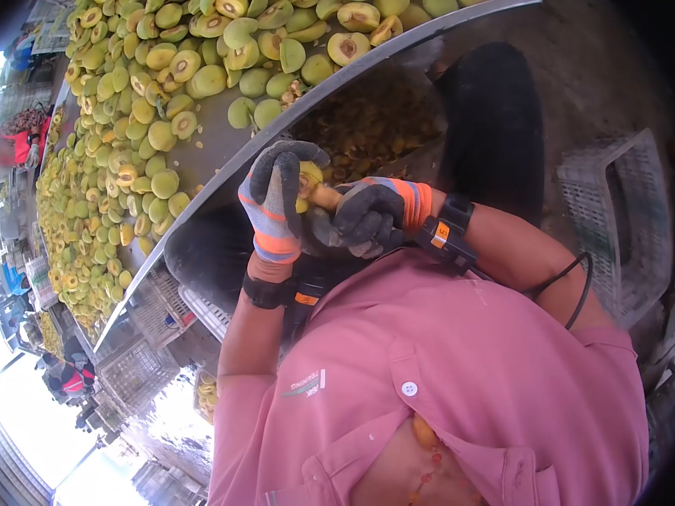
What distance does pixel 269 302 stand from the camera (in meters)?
0.31

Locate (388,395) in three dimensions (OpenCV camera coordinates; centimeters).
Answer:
(3.9, 10.3, 16.6)

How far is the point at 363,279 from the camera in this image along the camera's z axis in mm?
338

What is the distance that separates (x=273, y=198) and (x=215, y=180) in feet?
0.71

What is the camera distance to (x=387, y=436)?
135 mm

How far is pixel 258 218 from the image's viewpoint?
0.24 m

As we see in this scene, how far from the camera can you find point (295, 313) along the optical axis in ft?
1.12

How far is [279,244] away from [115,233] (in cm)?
66.2

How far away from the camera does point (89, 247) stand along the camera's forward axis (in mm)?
630

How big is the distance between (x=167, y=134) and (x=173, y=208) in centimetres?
15.3

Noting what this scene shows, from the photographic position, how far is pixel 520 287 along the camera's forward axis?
24.5 cm

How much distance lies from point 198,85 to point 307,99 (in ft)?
0.70

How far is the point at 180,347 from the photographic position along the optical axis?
140.0cm

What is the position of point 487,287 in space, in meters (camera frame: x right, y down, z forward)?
(0.134, 0.029, 0.203)

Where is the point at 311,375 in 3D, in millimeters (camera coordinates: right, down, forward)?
(-21, 105, 204)

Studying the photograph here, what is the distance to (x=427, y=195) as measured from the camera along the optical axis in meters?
0.28

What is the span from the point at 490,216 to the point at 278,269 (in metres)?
0.25
